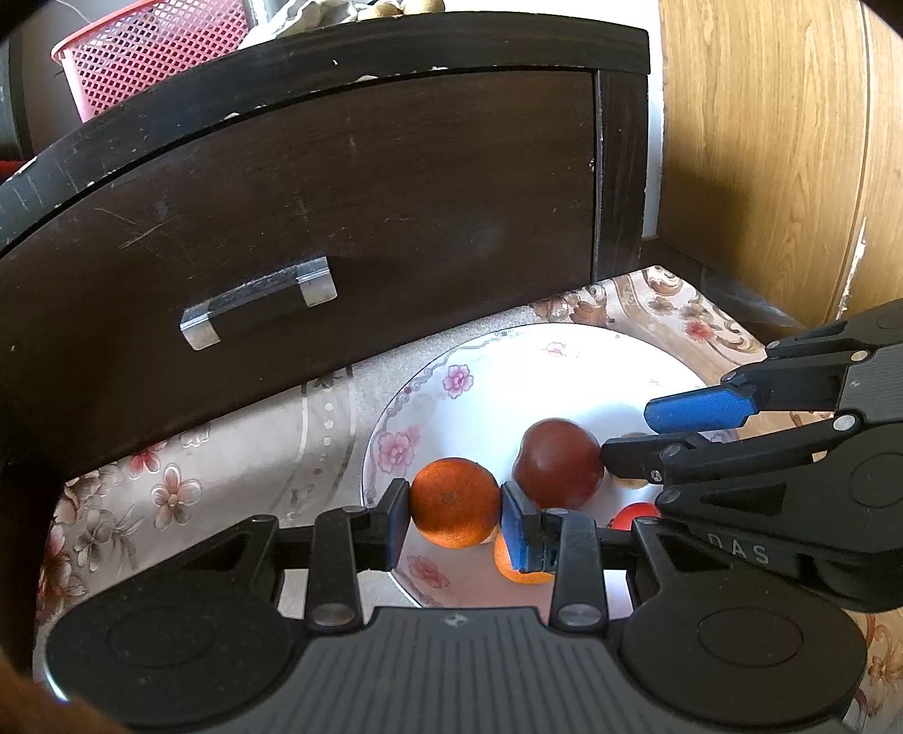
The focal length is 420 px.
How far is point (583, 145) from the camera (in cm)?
23.1
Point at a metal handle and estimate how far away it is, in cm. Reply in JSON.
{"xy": [257, 302], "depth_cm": 20.4}
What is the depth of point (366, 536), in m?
0.103
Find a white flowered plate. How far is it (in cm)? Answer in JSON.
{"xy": [508, 373], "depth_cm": 24.8}
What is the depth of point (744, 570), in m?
0.064
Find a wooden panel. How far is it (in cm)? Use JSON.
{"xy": [779, 158], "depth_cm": 43.7}
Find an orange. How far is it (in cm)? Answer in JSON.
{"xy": [453, 503], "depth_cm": 13.9}
